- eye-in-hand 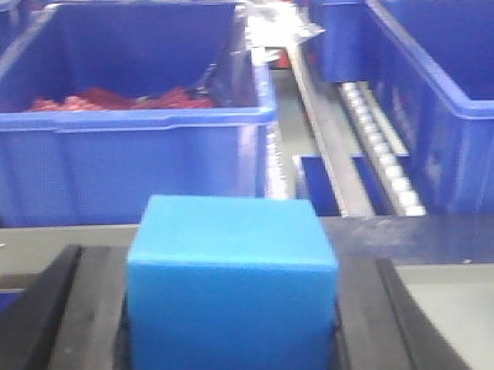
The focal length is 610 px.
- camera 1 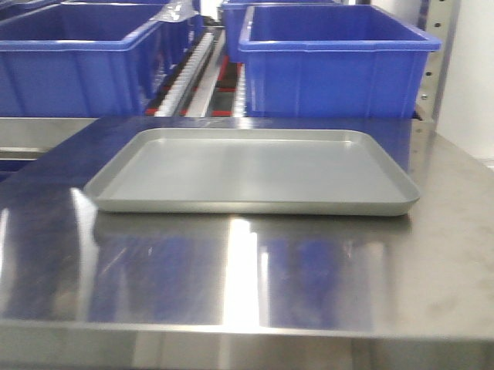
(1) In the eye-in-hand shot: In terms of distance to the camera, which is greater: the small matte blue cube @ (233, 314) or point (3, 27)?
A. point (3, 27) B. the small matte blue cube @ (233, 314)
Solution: A
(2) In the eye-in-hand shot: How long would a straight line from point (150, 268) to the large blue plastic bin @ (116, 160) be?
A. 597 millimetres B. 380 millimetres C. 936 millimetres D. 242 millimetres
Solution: A
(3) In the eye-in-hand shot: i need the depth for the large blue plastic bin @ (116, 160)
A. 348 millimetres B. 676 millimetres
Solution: B
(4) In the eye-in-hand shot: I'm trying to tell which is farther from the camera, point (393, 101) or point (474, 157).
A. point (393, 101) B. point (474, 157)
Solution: A
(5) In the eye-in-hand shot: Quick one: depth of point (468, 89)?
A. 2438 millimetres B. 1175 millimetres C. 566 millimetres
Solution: B
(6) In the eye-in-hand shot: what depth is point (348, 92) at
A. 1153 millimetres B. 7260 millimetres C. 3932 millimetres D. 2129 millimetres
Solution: A
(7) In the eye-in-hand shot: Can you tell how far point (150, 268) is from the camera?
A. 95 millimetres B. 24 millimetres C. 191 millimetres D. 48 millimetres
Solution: A
